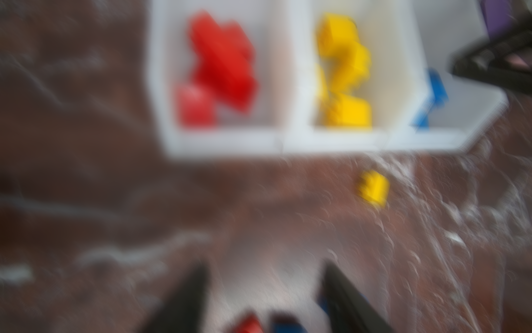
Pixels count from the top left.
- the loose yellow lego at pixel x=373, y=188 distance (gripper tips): 189mm
